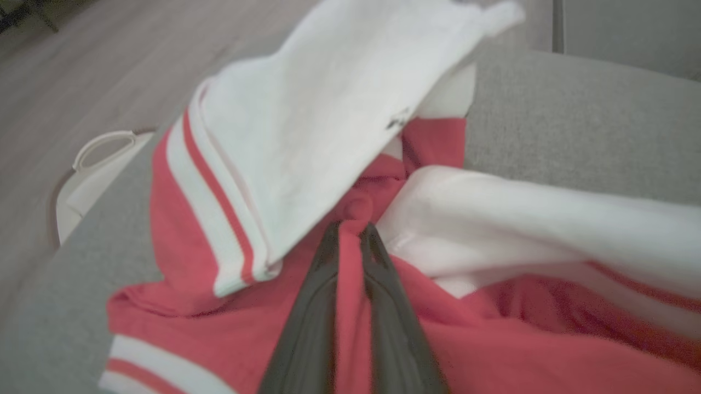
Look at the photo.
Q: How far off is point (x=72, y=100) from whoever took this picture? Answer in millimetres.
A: 912 millimetres
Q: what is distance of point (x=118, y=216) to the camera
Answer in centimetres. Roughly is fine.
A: 17 centimetres
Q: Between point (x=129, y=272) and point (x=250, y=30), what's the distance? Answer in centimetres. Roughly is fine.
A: 116 centimetres
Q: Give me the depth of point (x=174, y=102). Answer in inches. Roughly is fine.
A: 33 inches
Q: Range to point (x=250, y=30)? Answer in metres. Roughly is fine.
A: 1.01 metres
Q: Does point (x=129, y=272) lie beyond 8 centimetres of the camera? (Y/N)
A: Y
